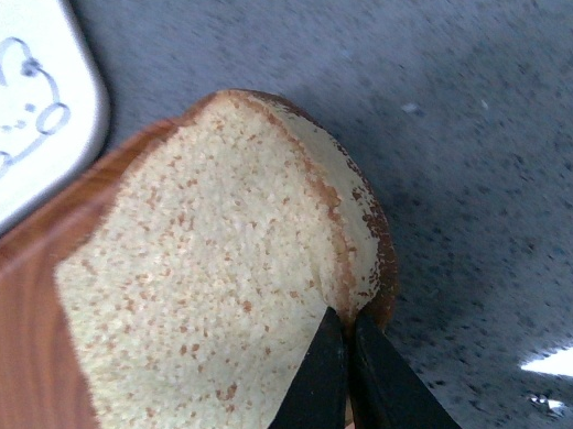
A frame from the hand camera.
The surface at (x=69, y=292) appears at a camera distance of 19.0 cm.
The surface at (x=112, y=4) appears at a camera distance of 23.2 cm.
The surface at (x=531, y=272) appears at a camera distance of 14.3 cm.
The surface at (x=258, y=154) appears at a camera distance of 12.4 cm.
